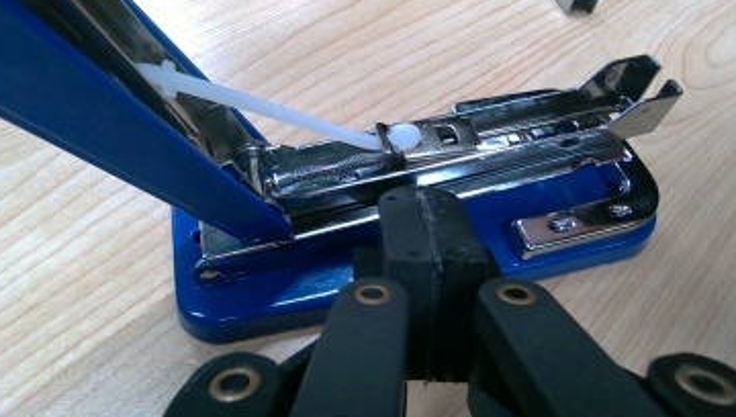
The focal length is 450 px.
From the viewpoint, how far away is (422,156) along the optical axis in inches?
3.85

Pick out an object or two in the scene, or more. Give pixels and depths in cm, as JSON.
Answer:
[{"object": "stapler", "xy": [510, 148], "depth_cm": 11.2}]

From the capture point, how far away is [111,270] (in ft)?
0.39

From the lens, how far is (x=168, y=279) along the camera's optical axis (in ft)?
0.39

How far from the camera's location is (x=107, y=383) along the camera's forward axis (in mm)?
102

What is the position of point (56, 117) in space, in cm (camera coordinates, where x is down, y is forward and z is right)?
(-1.3, 6.2, -4.3)

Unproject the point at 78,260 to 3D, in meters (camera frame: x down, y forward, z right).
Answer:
(0.014, 0.120, -0.078)

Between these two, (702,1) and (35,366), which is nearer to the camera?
(35,366)

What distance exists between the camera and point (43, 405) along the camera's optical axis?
9.9 centimetres

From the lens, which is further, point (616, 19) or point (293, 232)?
point (616, 19)

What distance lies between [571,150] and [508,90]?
63mm

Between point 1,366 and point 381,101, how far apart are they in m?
0.13

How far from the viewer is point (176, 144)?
7.2 cm

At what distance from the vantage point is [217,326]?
0.10 m

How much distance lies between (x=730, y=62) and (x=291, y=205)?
0.20 metres

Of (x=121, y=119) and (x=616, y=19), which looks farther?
(x=616, y=19)

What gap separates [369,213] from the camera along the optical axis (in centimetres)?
9.6

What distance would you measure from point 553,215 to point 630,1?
0.16m
